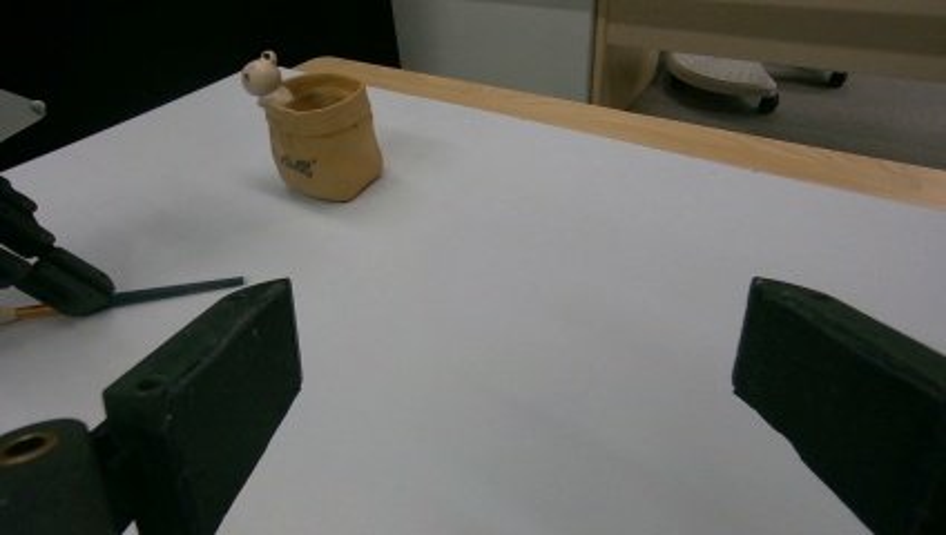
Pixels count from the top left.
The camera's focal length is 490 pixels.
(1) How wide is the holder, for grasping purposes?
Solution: I'd estimate 3.0 inches.
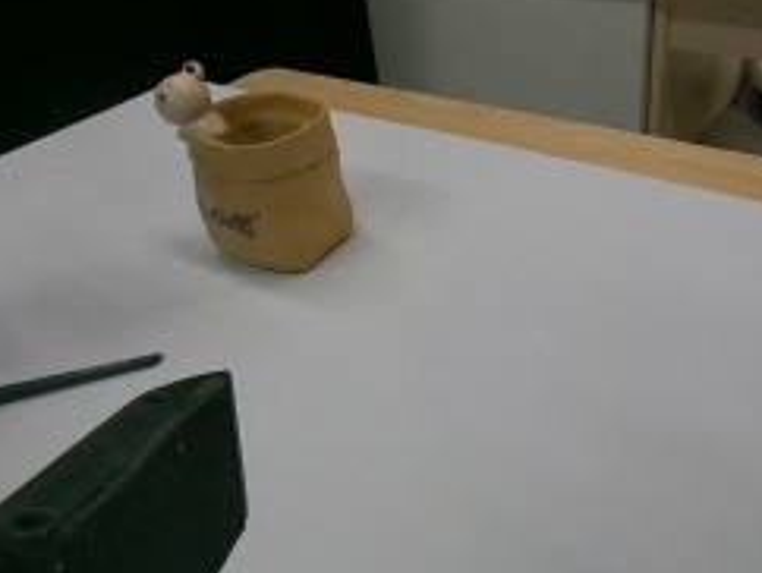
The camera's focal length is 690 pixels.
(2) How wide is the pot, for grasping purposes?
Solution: I'd estimate 3.0 inches.
